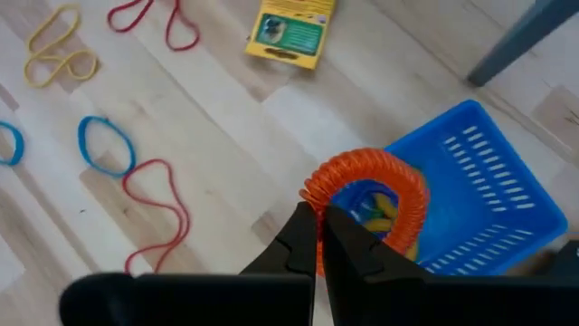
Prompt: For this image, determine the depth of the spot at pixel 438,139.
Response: 26.6 centimetres

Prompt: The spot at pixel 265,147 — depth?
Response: 28.1 centimetres

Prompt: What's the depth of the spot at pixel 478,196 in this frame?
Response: 26.1 centimetres

